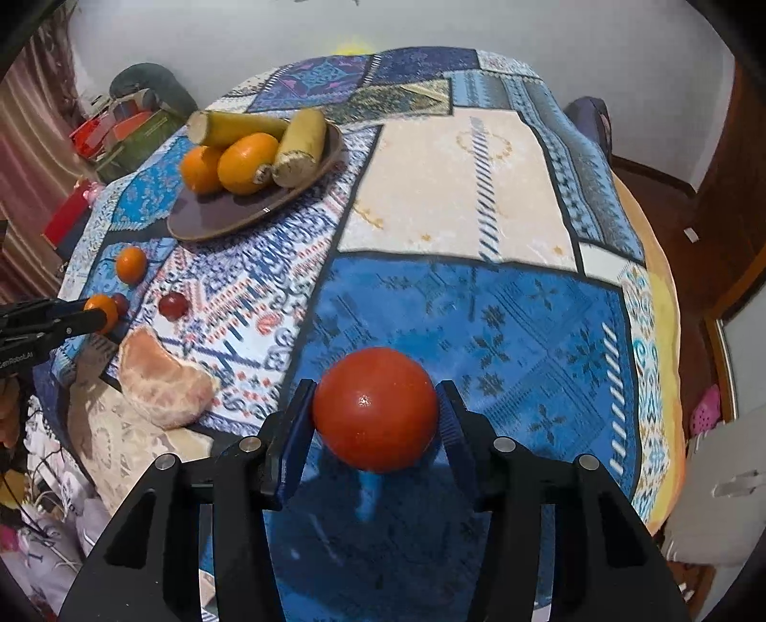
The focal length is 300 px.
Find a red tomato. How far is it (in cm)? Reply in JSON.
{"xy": [376, 408], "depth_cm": 9.6}
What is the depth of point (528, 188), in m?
0.203
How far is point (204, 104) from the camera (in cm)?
110.1
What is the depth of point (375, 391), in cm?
9.9
